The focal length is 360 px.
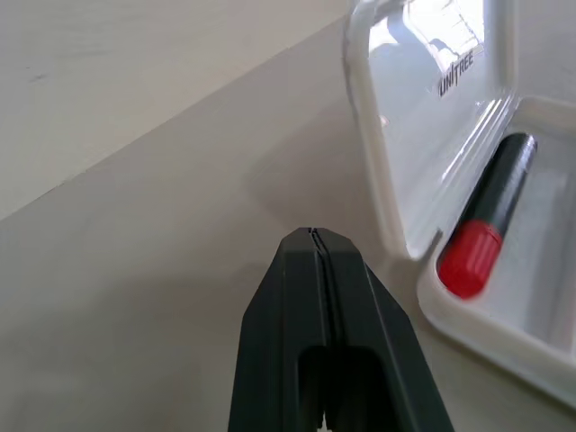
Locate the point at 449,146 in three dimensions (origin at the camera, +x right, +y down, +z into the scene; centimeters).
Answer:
(7.5, -3.2, 16.1)

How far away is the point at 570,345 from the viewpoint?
0.399ft

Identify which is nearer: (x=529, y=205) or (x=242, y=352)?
(x=242, y=352)

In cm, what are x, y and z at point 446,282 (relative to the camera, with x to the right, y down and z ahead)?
(5.8, 2.4, 12.7)

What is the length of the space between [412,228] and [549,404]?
7.0 cm

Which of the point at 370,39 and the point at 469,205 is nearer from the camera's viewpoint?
the point at 370,39

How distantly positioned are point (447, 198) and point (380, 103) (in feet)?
0.210

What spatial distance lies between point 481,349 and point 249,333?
0.089 m

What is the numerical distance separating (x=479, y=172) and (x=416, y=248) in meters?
0.060

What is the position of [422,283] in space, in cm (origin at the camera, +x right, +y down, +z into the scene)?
(4.9, 2.4, 12.8)

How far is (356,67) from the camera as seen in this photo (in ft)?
0.309

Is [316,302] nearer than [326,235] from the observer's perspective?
Yes

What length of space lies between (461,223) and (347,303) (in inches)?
3.95

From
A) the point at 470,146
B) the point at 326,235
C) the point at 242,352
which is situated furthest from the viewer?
the point at 470,146

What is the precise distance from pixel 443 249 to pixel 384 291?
7.9 centimetres

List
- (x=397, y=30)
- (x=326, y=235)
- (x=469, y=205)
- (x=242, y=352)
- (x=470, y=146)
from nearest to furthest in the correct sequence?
(x=242, y=352) < (x=326, y=235) < (x=397, y=30) < (x=469, y=205) < (x=470, y=146)

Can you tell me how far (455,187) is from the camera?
0.511 feet

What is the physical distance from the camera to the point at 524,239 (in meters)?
0.155

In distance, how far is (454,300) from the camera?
0.384 ft

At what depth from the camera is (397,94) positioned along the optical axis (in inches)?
4.67

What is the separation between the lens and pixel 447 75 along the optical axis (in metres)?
0.153

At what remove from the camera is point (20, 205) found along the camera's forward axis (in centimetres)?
17.1

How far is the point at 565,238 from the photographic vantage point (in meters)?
0.156
